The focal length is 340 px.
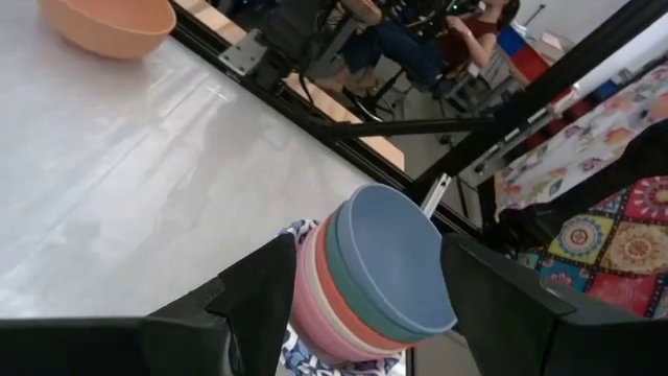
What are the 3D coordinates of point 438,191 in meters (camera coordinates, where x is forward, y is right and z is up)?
(0.683, 0.205, -0.001)

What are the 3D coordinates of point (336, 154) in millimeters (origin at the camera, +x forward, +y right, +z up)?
(727, -2, 79)

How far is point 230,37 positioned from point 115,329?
2.528 feet

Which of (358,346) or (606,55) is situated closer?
(358,346)

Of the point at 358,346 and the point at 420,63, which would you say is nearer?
the point at 358,346

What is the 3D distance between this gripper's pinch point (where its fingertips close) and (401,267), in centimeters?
29.0

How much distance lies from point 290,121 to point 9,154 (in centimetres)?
43.6

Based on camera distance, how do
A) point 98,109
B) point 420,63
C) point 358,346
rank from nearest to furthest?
point 358,346 → point 98,109 → point 420,63

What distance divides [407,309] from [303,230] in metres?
0.150

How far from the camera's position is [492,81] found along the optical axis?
11.197 ft

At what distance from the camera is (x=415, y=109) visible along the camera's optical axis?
10.709 ft

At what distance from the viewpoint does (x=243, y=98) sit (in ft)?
2.068

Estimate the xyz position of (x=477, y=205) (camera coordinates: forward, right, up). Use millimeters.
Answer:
(2912, 1212, -123)

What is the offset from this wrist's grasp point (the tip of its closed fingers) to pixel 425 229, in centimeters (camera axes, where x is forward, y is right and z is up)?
(27.9, 9.1, -2.5)

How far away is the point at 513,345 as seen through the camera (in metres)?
0.070

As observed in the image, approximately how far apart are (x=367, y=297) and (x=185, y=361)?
0.836 ft

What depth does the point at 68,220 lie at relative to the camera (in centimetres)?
32.4

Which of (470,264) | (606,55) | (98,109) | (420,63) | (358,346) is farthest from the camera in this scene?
(420,63)

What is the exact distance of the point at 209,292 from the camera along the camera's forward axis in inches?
2.62

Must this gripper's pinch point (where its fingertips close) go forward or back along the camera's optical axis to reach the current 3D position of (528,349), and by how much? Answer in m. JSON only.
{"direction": "back", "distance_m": 0.045}

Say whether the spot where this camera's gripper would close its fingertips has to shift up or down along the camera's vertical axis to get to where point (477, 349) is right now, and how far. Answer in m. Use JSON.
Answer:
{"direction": "down", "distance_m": 0.021}

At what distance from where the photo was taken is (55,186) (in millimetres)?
334

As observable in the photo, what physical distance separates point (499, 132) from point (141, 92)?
0.608m

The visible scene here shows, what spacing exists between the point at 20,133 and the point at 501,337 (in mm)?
461

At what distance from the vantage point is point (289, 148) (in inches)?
24.68

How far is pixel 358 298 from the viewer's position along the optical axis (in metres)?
0.290
